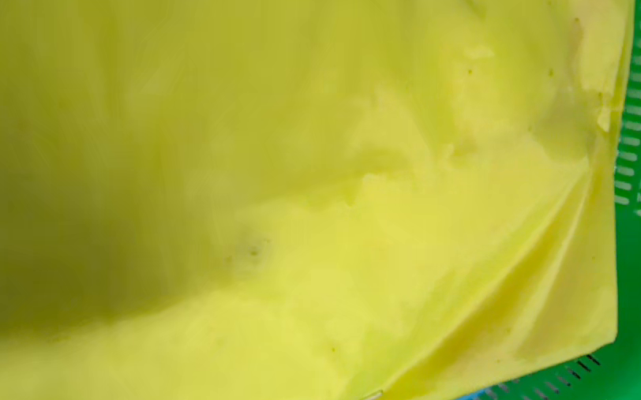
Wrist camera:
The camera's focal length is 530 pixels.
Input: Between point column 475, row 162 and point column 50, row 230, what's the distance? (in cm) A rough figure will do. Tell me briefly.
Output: I'd say 12cm.
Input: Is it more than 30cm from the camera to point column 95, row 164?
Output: no
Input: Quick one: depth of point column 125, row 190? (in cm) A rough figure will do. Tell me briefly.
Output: 12cm or so.
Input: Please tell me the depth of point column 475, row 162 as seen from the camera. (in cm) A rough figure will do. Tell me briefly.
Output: 17cm.
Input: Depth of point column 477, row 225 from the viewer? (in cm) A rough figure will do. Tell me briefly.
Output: Close to 18cm.
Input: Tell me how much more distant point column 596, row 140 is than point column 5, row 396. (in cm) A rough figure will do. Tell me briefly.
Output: Approximately 8cm.
